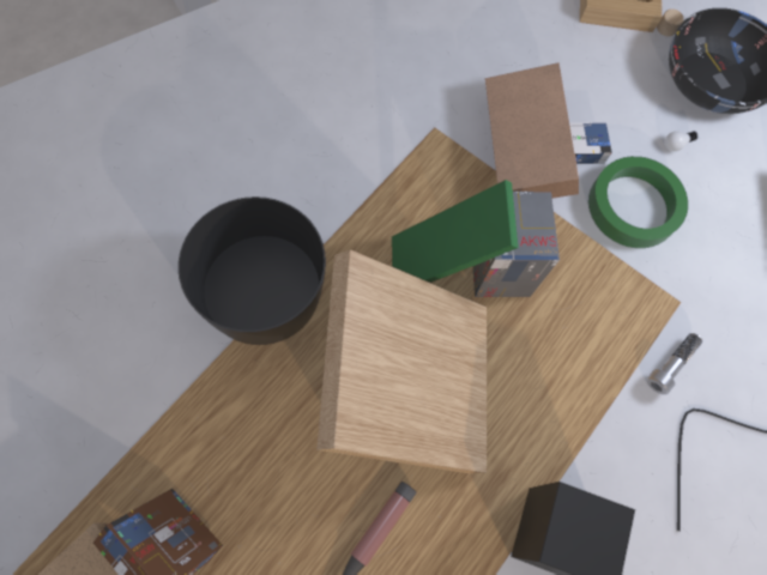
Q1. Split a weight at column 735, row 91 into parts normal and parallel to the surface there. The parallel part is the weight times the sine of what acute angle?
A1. 0°

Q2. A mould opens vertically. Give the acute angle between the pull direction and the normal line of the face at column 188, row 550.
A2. 56°

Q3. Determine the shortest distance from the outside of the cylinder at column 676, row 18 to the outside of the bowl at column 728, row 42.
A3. 0.014 meters

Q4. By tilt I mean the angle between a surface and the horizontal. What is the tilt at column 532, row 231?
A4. 0°

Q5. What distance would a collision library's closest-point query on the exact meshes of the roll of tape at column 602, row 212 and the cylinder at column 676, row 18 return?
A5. 0.202 meters

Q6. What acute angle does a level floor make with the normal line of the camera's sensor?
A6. 69°

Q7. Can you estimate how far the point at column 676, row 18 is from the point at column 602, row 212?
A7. 0.299 meters

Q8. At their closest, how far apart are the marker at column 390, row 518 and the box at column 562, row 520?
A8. 0.100 meters

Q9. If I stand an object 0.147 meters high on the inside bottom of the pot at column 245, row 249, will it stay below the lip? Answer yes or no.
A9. No

